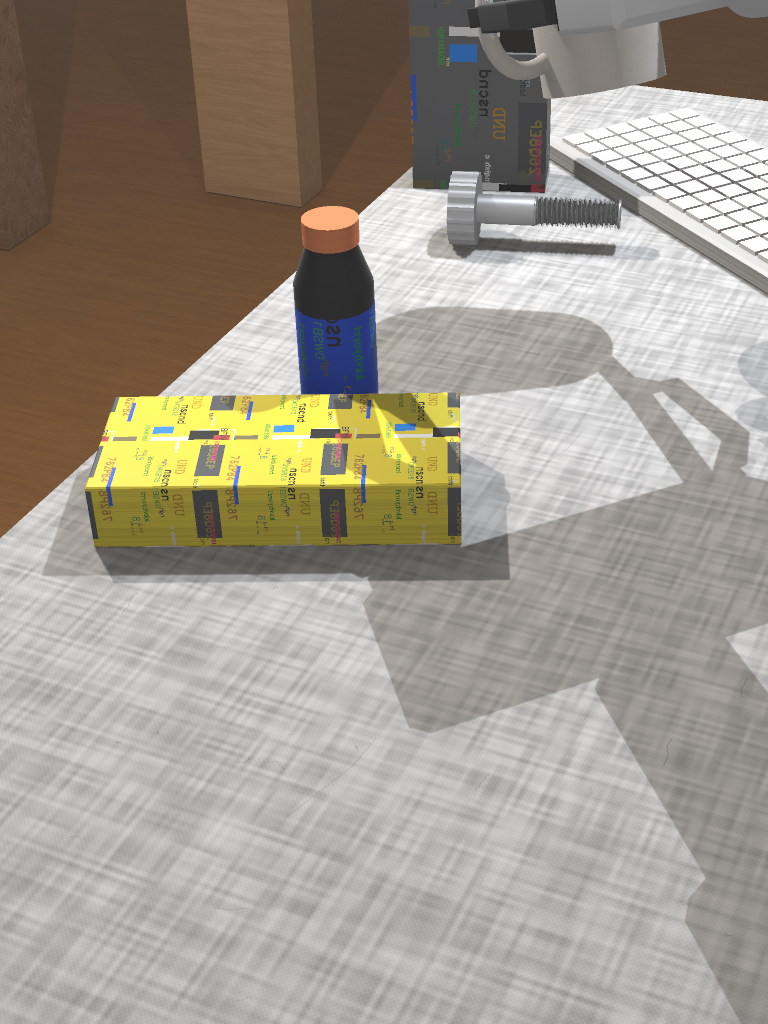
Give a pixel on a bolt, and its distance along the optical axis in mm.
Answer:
(515,210), 1045 mm

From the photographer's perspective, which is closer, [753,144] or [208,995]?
[208,995]

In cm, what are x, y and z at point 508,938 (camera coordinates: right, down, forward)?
(4.6, 15.6, 58.6)

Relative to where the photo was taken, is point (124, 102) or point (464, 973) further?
point (124, 102)

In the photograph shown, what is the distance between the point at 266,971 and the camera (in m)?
0.577

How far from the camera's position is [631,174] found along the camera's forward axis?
1113 mm

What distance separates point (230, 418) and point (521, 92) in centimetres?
40.0

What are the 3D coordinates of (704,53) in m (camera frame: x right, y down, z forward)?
(0.670, -0.958, 3.340)

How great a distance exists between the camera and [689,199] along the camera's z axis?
1075 millimetres

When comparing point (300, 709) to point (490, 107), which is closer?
point (300, 709)

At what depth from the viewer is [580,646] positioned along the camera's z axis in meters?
0.721

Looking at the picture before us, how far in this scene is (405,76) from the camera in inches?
129.44

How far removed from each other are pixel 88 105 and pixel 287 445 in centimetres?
259.4

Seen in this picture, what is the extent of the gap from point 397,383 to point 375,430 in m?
0.116

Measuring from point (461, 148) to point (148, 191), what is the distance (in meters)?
1.814

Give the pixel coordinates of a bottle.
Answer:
[334, 306]

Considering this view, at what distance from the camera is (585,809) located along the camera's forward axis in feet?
2.092

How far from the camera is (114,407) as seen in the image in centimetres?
83.7

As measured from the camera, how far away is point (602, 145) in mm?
1158
